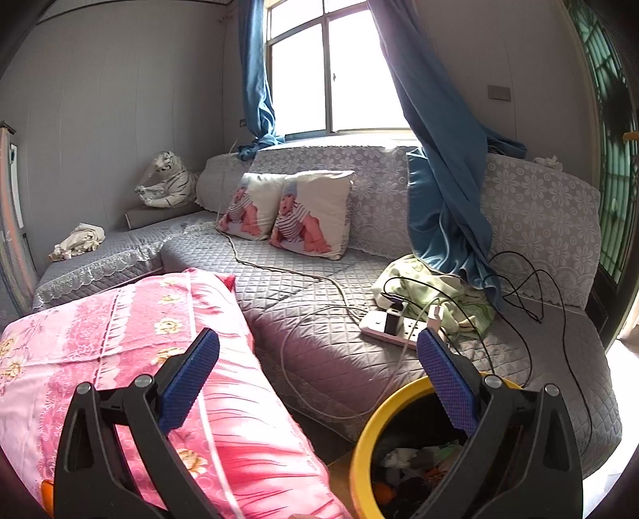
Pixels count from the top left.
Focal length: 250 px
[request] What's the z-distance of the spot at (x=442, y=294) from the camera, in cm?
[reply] That's 55 cm.
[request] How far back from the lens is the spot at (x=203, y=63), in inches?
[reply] 70 in, roughly.
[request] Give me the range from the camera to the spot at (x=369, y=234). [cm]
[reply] 103 cm or so.
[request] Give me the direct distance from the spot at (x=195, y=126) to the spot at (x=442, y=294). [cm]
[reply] Estimated: 259 cm.
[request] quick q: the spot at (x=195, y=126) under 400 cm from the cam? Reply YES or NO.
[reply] YES
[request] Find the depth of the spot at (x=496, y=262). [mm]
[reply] That's 702 mm.
